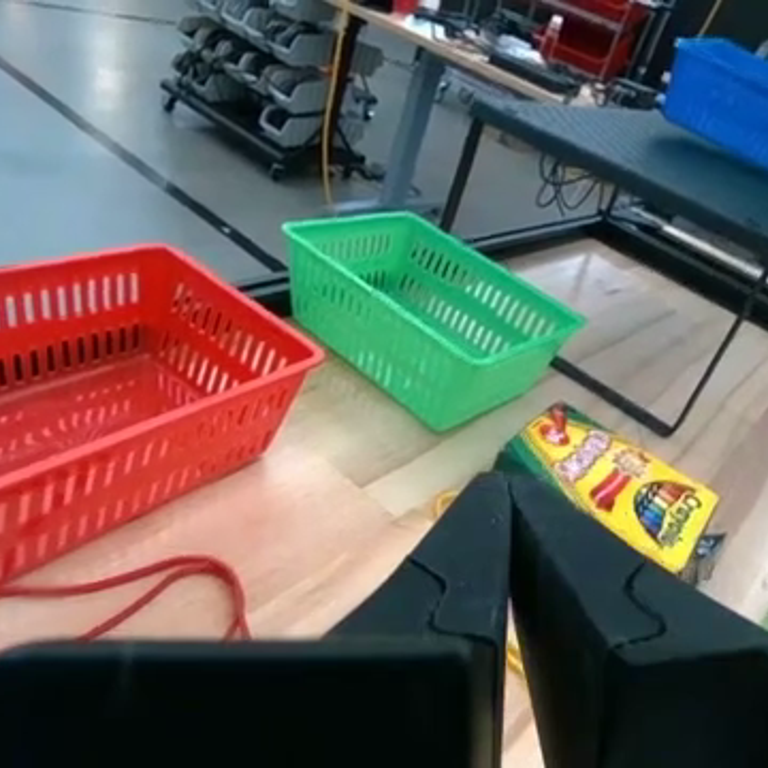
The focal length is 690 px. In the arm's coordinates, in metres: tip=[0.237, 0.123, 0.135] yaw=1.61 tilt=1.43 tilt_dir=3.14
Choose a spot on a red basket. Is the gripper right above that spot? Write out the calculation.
Red basket: at (37, 395)
Going straight down, the gripper lands: below the picture
Error right in the picture: about -0.159 m
Error up in the picture: about 0.173 m
Picture right, in the arm's axes = (cos(yaw), sin(yaw)) = (cos(1.61), sin(1.61)) = (-0.039, 0.999)
Picture up, in the arm's axes = (-sin(yaw), cos(yaw)) = (-0.999, -0.039)
Move = error right * picture right + error up * picture up = -0.159 * (-0.039, 0.999) + 0.173 * (-0.999, -0.039) = (-0.167, -0.166) m
Goal = tip + move = (0.237, 0.123) + (-0.167, -0.166) = (0.070, -0.043) m
Distance to move = sqrt((-0.167)^2 + (-0.166)^2) = 0.235 m
Lined up (within 0.02 m)? 0.235 >= 0.02, so no
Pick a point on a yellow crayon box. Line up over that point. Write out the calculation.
Yellow crayon box: at (626, 485)
Going straight down, the gripper lands: below the picture
Error right in the picture: about 0.110 m
Error up in the picture: about 0.185 m
Picture right, in the arm's axes = (cos(yaw), sin(yaw)) = (cos(1.61), sin(1.61)) = (-0.039, 0.999)
Picture up, in the arm's axes = (-sin(yaw), cos(yaw)) = (-0.999, -0.039)
Move = error right * picture right + error up * picture up = 0.110 * (-0.039, 0.999) + 0.185 * (-0.999, -0.039) = (-0.189, 0.103) m
Goal = tip + move = (0.237, 0.123) + (-0.189, 0.103) = (0.048, 0.226) m
Distance to move = sqrt((-0.189)^2 + 0.103^2) = 0.215 m
Lined up before the move (within 0.02 m)? 0.215 >= 0.02, so no
